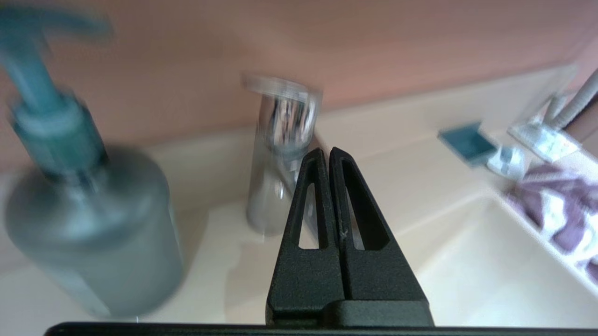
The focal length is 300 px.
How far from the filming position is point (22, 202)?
0.152 m

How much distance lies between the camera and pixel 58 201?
150 millimetres

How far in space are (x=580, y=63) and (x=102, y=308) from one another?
0.808 m

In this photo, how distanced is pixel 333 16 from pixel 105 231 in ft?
0.738

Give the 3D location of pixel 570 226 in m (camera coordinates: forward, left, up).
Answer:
(0.387, -0.352, -0.069)

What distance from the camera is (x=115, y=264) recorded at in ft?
0.597

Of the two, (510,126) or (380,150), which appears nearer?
(380,150)

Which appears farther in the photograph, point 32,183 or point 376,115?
point 376,115

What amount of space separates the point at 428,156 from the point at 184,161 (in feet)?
1.070

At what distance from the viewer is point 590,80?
480 mm

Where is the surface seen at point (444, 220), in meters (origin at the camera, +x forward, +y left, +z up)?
(0.372, -0.180, -0.059)

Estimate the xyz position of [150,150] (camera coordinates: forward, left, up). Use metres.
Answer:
(0.252, 0.123, 0.018)

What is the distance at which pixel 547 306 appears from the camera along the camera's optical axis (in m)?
0.346

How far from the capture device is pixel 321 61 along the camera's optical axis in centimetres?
27.3

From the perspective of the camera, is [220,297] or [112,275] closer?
[112,275]

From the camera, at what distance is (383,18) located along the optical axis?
27.2 cm

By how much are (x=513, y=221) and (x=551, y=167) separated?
14.7 cm

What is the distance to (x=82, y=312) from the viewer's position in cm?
24.1

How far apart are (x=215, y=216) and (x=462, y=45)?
34.8cm

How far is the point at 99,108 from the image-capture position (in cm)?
20.9

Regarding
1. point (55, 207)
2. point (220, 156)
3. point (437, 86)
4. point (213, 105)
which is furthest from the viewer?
point (437, 86)

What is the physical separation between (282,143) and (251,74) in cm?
7.5

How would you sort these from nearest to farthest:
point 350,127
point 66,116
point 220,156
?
point 66,116
point 220,156
point 350,127
